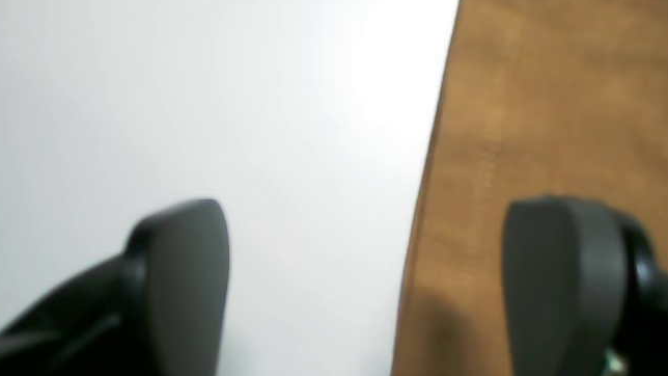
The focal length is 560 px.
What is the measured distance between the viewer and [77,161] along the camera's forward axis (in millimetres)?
188

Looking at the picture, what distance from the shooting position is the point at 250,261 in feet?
0.586

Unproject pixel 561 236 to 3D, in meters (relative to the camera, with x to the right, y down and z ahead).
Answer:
(0.034, 0.007, 0.082)

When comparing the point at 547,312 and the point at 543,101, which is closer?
the point at 547,312

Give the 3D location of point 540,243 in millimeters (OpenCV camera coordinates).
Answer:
(34, 9, 89)

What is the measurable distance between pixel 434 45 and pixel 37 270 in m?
0.143

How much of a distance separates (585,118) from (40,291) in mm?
180

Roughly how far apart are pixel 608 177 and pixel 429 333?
0.075 meters

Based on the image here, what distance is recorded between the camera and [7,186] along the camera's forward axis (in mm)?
189

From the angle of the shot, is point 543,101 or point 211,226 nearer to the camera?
point 211,226

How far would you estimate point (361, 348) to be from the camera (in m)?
0.171

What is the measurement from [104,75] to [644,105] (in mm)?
171

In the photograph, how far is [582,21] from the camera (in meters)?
0.180

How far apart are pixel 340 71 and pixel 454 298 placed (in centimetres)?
8.0

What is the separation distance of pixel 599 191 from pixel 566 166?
0.013 m

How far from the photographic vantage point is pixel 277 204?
0.591ft

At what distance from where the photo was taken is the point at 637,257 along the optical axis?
7.5 centimetres

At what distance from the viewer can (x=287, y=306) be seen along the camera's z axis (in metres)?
0.175

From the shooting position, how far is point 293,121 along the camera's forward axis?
183 millimetres

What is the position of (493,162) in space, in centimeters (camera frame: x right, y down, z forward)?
(5.0, -0.8, 17.6)
